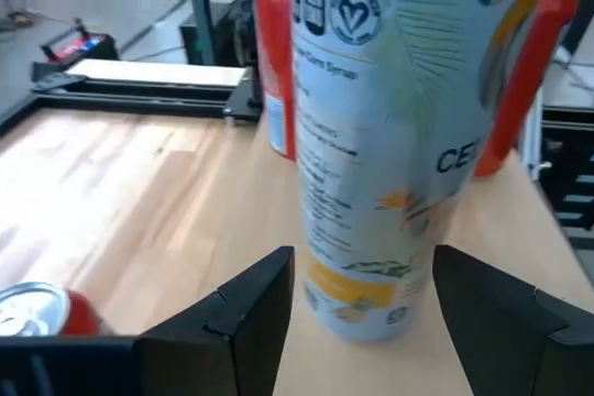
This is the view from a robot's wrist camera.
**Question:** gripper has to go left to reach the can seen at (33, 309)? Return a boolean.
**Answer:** true

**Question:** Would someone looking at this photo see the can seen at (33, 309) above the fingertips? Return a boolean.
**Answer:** false

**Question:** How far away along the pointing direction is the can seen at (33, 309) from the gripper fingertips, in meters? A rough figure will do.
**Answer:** ~0.06 m

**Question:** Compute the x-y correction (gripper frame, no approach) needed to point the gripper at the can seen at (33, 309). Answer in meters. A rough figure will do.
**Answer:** 0.17 m to the left; 0.06 m down

